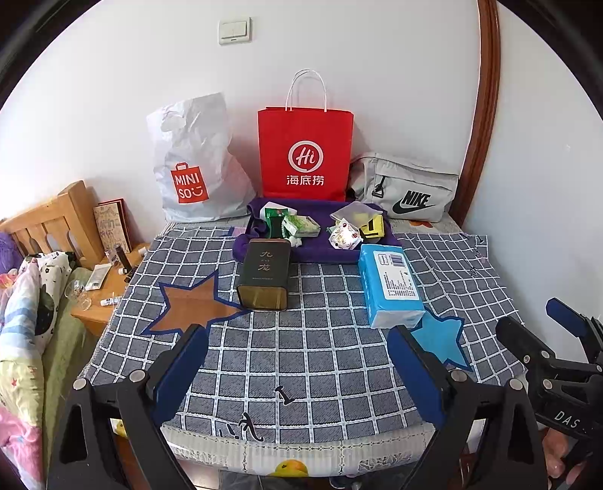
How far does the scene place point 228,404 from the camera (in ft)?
0.811

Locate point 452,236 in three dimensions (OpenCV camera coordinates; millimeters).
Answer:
(452, -34, 593)

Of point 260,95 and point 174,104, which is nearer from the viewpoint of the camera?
point 174,104

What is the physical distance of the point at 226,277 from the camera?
432mm

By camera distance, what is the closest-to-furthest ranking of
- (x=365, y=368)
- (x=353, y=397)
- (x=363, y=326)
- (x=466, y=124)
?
(x=353, y=397)
(x=365, y=368)
(x=363, y=326)
(x=466, y=124)

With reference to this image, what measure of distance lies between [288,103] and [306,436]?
0.722 m

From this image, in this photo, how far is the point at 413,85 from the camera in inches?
20.74

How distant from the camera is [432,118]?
58.9 centimetres

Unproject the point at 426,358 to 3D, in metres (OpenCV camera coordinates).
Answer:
(0.050, 0.044, 0.075)

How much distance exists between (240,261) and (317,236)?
187mm

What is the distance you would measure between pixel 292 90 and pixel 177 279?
0.557 meters

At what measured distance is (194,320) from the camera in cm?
35.1

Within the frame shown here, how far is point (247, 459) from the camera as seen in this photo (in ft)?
0.624

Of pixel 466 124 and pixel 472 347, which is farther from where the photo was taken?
pixel 466 124

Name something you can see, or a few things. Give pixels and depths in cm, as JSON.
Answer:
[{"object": "checked cloth", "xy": [312, 363], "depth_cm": 30.8}]

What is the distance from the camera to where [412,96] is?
1.803ft

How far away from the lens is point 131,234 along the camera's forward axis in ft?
2.533

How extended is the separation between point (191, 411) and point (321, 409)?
179 mm
